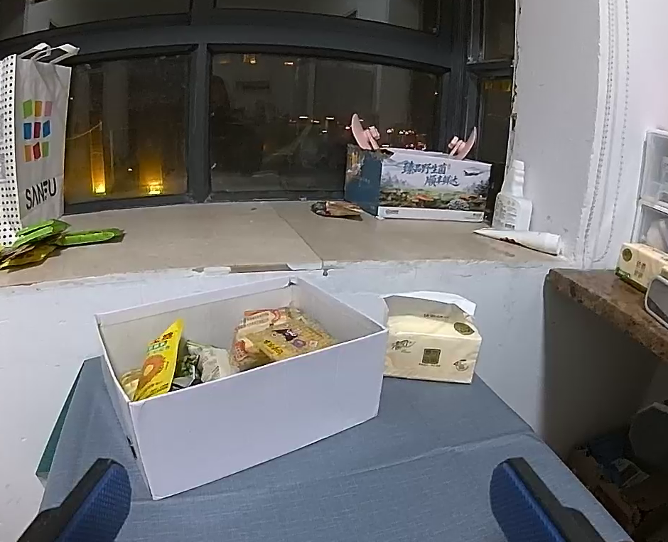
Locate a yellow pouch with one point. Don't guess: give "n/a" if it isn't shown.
[160, 360]
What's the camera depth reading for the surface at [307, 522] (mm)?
343 mm.
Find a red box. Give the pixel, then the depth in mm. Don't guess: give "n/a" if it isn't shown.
n/a
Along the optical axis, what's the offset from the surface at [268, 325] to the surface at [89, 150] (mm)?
449 mm.
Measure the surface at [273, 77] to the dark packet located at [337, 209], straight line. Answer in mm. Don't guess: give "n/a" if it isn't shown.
423 mm.
